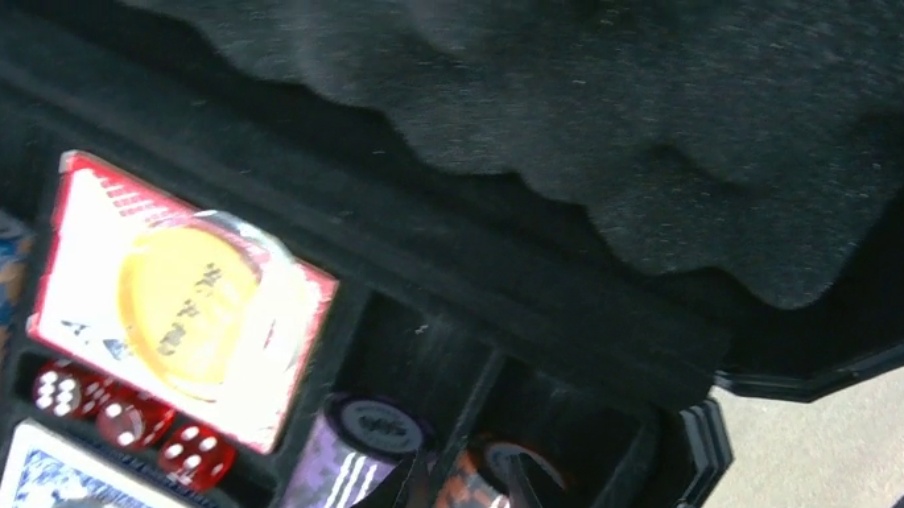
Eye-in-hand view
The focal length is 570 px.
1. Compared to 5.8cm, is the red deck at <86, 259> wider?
yes
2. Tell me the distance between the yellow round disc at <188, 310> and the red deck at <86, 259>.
4cm
